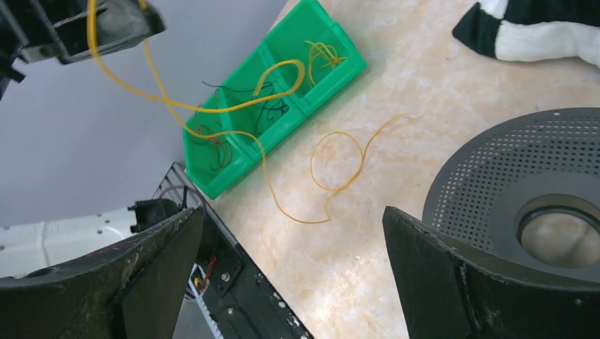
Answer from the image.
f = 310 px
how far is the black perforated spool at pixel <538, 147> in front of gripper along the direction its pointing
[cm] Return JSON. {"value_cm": 9.3}
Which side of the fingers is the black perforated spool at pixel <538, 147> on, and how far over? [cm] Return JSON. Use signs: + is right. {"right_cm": 19.9}
